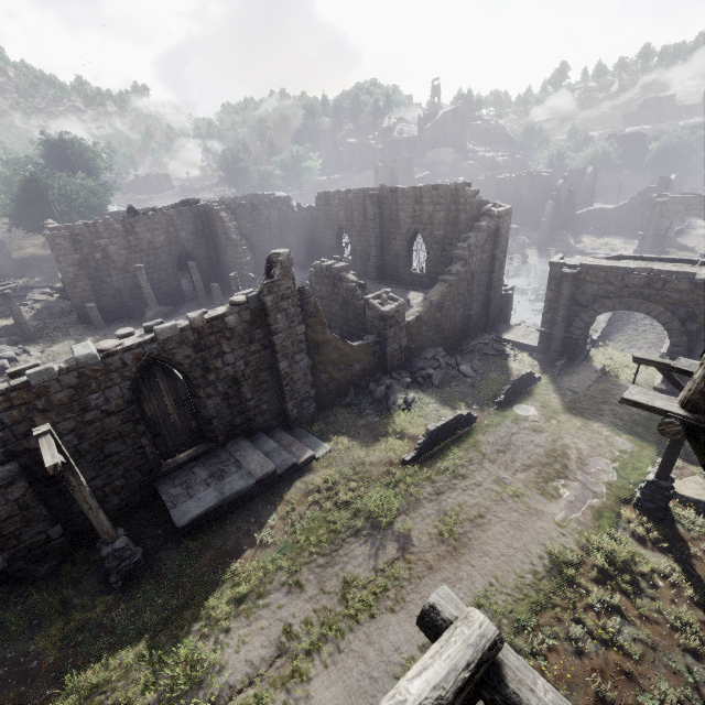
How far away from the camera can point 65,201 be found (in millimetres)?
33594

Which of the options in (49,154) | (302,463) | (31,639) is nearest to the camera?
(31,639)

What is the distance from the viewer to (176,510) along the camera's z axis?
1035cm

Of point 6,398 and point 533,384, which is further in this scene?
point 533,384

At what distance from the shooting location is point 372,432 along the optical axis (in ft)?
46.2

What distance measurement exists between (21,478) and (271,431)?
7.24 m

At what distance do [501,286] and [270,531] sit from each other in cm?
1977

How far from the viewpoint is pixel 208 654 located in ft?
23.9

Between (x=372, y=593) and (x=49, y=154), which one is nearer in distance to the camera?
(x=372, y=593)

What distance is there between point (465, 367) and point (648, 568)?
10.6 meters

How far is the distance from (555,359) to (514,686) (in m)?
19.1

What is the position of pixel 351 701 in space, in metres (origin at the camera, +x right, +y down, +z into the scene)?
(-0.01, 6.56, 6.63)

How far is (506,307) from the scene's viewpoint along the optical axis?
24.5 meters

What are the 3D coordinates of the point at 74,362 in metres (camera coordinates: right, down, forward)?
(-7.15, 0.27, 9.06)

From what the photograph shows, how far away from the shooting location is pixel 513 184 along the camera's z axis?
182 feet

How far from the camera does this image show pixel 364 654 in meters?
7.27

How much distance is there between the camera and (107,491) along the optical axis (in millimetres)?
10539

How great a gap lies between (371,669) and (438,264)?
2227 cm

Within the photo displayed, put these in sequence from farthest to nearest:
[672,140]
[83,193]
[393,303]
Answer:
[672,140] → [83,193] → [393,303]

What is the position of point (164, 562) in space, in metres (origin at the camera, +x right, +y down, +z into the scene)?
(-5.10, 5.70, 9.57)

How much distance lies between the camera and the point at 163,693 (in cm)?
698

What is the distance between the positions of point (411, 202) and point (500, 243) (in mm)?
7102

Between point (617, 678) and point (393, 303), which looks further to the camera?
point (393, 303)
